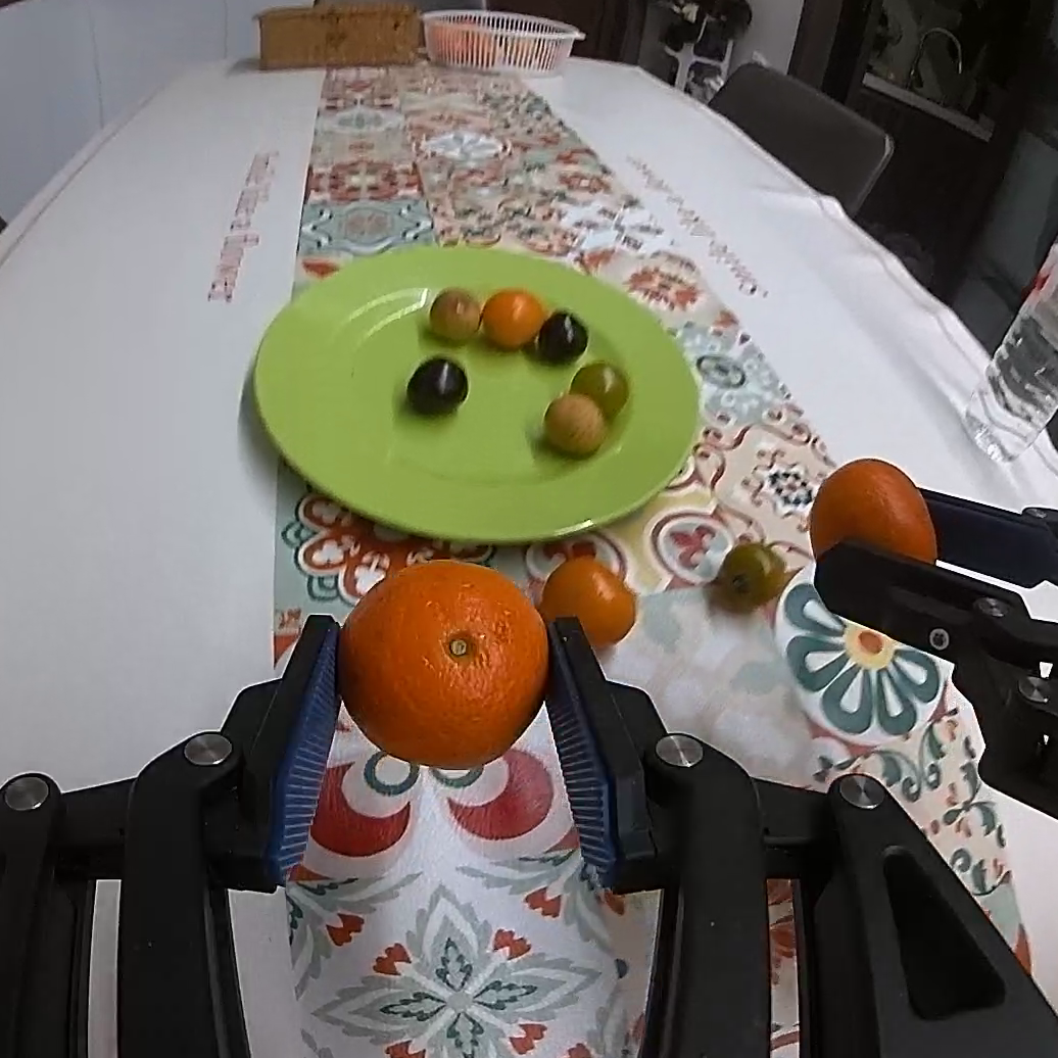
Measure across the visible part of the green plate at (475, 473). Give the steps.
True size ≈ 20.8 cm
Edge pixels: (255, 380), (697, 410)
Apparent size = sqrt((697 - 255)^2 + (410 - 380)^2) = 443 px
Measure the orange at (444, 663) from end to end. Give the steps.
True size ≈ 3.6 cm
Edge pixels: (341, 649), (546, 678)
Apparent size = sqrt((546 - 341)^2 + (678 - 649)^2) = 207 px
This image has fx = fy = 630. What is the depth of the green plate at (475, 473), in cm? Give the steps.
Depth = focal length * true size / apparent size = 630 * 20.8 / 443 = 29.6 cm
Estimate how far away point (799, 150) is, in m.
0.637
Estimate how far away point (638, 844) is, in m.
0.064
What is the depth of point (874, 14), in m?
1.142
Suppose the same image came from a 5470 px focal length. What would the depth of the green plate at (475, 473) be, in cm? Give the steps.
Depth = focal length * true size / apparent size = 5470 * 20.8 / 443 = 256.8 cm
